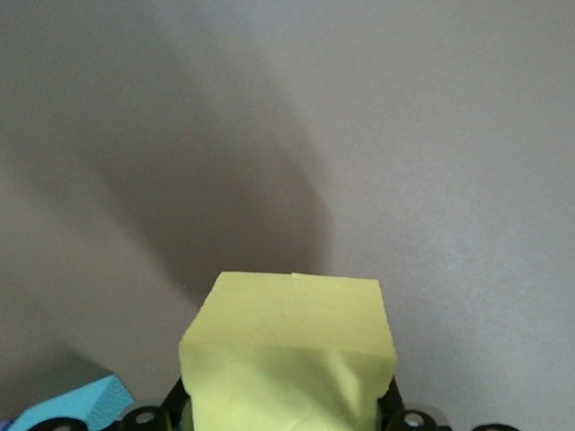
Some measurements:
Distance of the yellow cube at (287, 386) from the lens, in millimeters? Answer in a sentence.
The yellow cube at (287, 386) appears at a camera distance of 124 mm.
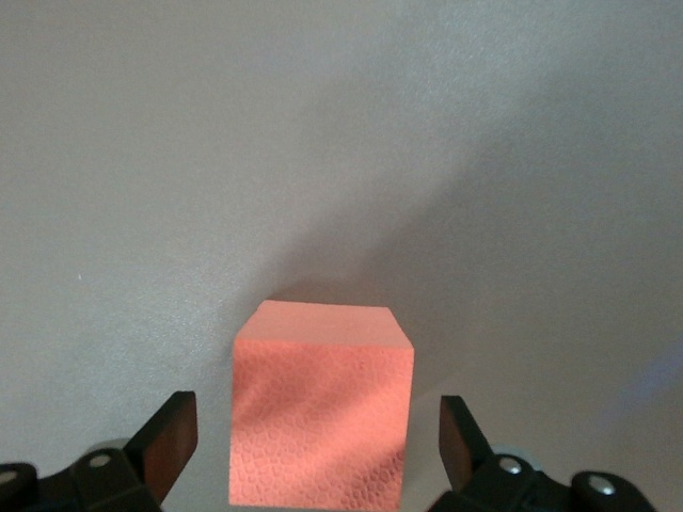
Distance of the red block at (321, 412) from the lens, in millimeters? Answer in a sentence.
The red block at (321, 412) appears at a camera distance of 138 mm.
